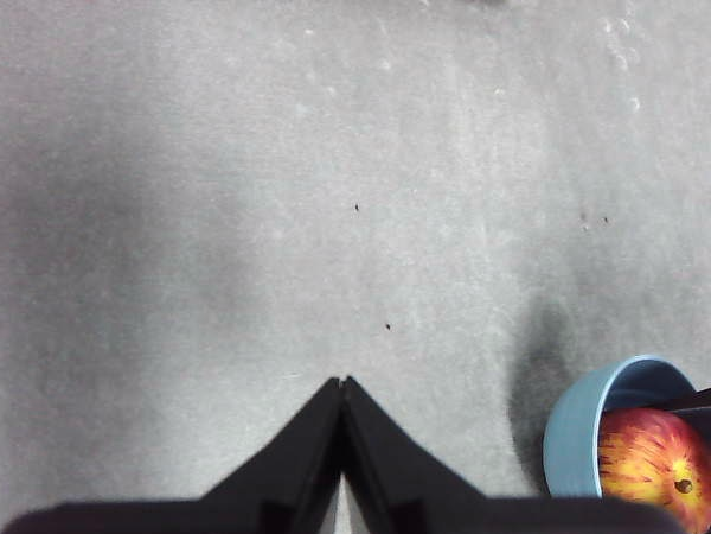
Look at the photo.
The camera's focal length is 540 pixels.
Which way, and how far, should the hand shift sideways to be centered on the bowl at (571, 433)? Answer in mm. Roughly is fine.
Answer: right by 120 millimetres
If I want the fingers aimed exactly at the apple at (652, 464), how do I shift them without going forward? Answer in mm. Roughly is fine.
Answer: right by 157 millimetres and down by 110 millimetres
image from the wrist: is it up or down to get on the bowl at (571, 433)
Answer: down
